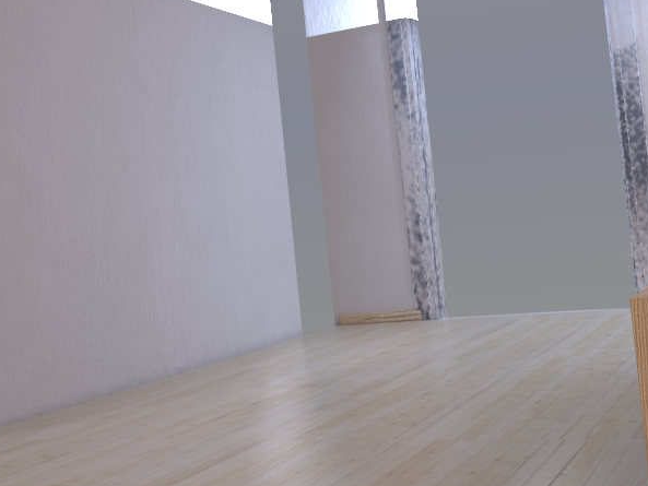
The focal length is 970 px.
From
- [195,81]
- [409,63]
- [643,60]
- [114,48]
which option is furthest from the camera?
[409,63]

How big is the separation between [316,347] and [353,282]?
782 millimetres

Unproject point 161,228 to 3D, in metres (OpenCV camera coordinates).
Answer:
(-0.54, -0.05, 3.24)

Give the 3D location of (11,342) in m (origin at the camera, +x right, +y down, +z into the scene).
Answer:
(-0.83, 0.26, 2.60)

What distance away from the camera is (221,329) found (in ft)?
11.5

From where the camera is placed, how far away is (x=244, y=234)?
12.2 ft

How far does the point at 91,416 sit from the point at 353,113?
2138 millimetres

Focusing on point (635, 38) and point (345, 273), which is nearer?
point (635, 38)

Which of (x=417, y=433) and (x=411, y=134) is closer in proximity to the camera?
(x=417, y=433)

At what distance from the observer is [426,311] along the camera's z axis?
417 centimetres

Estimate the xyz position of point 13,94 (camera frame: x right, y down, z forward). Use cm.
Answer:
(-86, -41, 267)

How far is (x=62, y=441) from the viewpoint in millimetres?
2240

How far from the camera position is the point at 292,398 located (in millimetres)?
2514

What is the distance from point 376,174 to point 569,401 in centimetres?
227

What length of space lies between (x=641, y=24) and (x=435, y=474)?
105 inches

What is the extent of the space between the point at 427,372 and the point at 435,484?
117 cm

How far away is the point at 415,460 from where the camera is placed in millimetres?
1710

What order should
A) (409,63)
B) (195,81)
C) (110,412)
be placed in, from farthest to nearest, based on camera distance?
(409,63)
(195,81)
(110,412)

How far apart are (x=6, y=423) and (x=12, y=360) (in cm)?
16

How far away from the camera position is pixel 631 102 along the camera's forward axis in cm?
375

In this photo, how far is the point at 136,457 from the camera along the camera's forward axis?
1.98 metres

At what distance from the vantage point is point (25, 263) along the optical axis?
8.75ft
